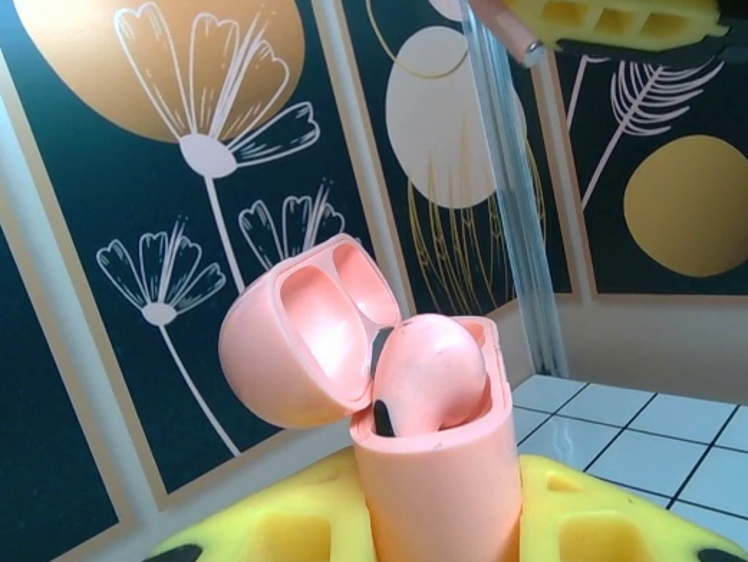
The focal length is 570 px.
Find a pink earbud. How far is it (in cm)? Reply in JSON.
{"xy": [431, 371], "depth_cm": 7.1}
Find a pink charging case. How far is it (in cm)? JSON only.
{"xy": [442, 490], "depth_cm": 6.6}
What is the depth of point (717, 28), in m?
0.13
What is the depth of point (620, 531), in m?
0.07
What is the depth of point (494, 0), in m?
0.13
